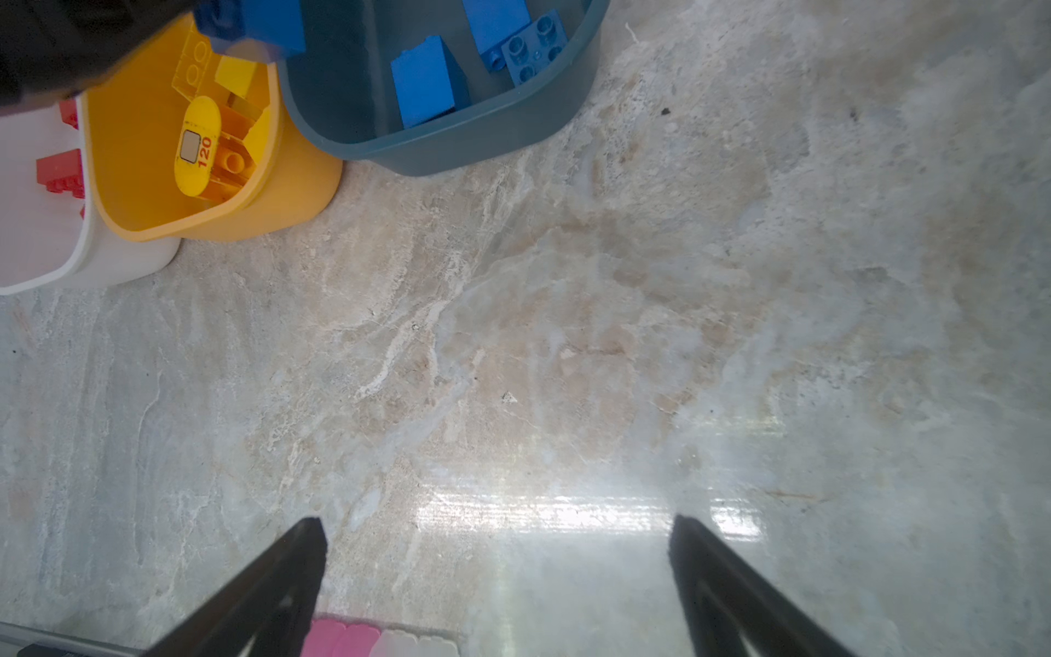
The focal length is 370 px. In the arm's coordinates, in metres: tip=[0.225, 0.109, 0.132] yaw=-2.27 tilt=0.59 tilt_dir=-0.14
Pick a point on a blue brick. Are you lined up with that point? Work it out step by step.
Blue brick: at (494, 26)
Where the gripper would land: (566, 428)
Gap right in the picture ≈ -0.033 m
Gap up in the picture ≈ 0.205 m
Picture right, in the arm's axes = (cos(yaw), sin(yaw)) = (cos(-2.27), sin(-2.27)) = (-0.644, -0.765)
Picture up, in the arm's axes = (-sin(yaw), cos(yaw)) = (0.765, -0.644)
Move = gap right × picture right + gap up × picture up = -0.033 × (-0.644, -0.765) + 0.205 × (0.765, -0.644) = (0.178, -0.107) m
New position = tip + move = (0.225, 0.109) + (0.178, -0.107) = (0.403, 0.002) m
Distance to move = √(0.178² + (-0.107)²) = 0.208 m
Lined up (within 0.02 m)? 0.208 ≥ 0.02, so no
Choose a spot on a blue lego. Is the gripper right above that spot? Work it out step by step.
Blue lego: at (534, 46)
Where the gripper would land: (566, 428)
Gap right in the picture ≈ -0.009 m
Gap up in the picture ≈ 0.187 m
Picture right, in the arm's axes = (cos(yaw), sin(yaw)) = (cos(-2.27), sin(-2.27)) = (-0.644, -0.765)
Picture up, in the arm's axes = (-sin(yaw), cos(yaw)) = (0.765, -0.644)
Move = gap right × picture right + gap up × picture up = -0.009 × (-0.644, -0.765) + 0.187 × (0.765, -0.644) = (0.149, -0.114) m
New position = tip + move = (0.225, 0.109) + (0.149, -0.114) = (0.374, -0.005) m
Distance to move = √(0.149² + (-0.114)²) = 0.188 m
Lined up (within 0.02 m)? 0.188 ≥ 0.02, so no
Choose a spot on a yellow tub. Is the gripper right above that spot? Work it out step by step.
Yellow tub: at (133, 110)
Where the gripper would land: (566, 428)
Gap right in the picture ≈ -0.294 m
Gap up in the picture ≈ 0.199 m
Picture right, in the arm's axes = (cos(yaw), sin(yaw)) = (cos(-2.27), sin(-2.27)) = (-0.644, -0.765)
Picture up, in the arm's axes = (-sin(yaw), cos(yaw)) = (0.765, -0.644)
Move = gap right × picture right + gap up × picture up = -0.294 × (-0.644, -0.765) + 0.199 × (0.765, -0.644) = (0.342, 0.097) m
New position = tip + move = (0.225, 0.109) + (0.342, 0.097) = (0.567, 0.206) m
Distance to move = √(0.342² + 0.097²) = 0.355 m
Lined up (within 0.02 m)? 0.355 ≥ 0.02, so no
